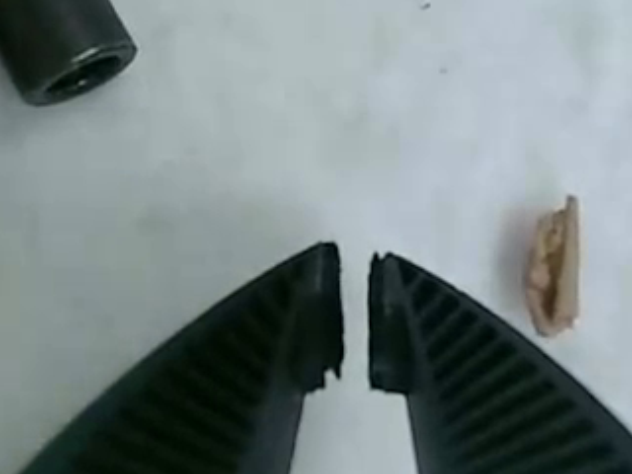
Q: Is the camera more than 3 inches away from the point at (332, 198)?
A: yes
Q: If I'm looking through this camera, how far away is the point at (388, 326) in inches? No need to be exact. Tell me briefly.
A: Approximately 5 inches.
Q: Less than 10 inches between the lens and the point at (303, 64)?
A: yes
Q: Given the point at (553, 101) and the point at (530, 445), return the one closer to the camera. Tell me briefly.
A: The point at (530, 445), I think.
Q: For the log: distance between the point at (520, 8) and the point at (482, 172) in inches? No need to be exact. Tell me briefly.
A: Around 1 inch, point to point.
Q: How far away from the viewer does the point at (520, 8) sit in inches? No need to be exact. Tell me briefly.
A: That's 6 inches.
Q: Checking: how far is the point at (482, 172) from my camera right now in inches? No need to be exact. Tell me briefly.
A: Somewhere near 6 inches.
